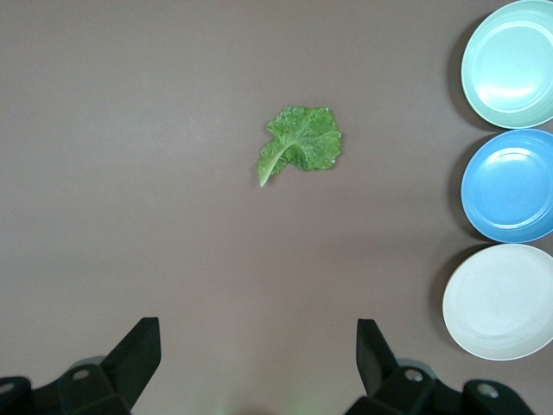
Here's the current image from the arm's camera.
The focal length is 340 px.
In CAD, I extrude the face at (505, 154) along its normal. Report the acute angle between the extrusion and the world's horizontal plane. 83°
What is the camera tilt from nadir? 9°
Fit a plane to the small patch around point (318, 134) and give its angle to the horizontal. 5°
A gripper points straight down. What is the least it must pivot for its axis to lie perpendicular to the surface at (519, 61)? 1°
